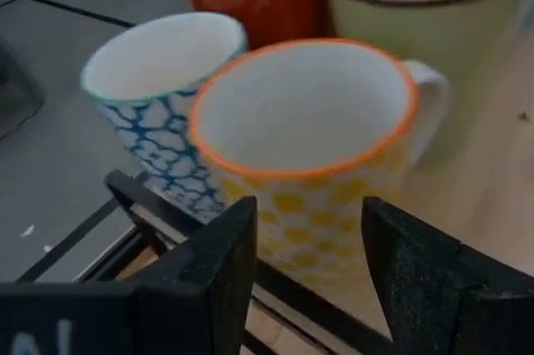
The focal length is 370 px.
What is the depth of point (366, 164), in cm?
11.4
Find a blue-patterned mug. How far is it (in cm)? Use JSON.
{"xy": [148, 69], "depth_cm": 18.2}
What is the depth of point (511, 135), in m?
0.25
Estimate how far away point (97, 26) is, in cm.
305.1
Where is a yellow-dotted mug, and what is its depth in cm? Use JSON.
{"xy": [319, 113], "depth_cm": 17.0}
